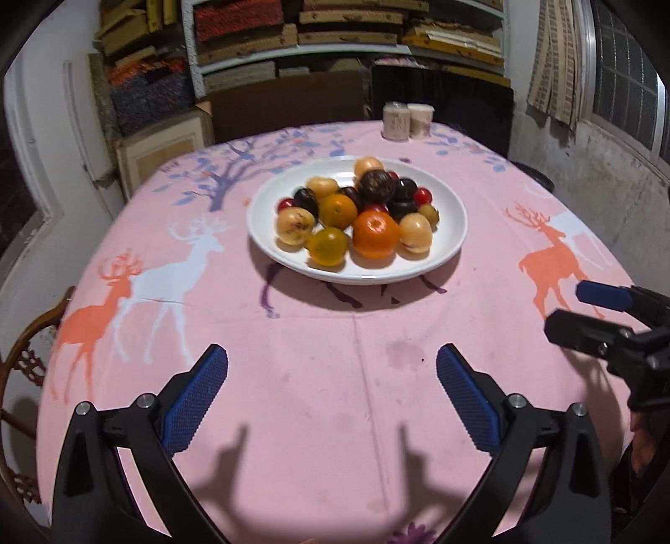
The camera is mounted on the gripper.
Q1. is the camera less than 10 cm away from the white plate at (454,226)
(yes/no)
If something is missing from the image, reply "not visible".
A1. No.

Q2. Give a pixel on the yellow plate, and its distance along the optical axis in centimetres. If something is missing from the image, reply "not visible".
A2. not visible

